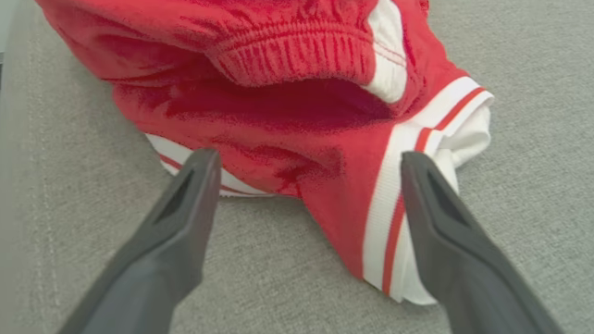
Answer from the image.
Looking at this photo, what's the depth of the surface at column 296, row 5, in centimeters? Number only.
13.5

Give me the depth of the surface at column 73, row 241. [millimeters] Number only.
201

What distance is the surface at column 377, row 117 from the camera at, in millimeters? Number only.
166

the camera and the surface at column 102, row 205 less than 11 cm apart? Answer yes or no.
No

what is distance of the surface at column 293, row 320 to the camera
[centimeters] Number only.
17.0

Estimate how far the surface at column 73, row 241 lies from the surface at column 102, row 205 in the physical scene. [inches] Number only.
0.7

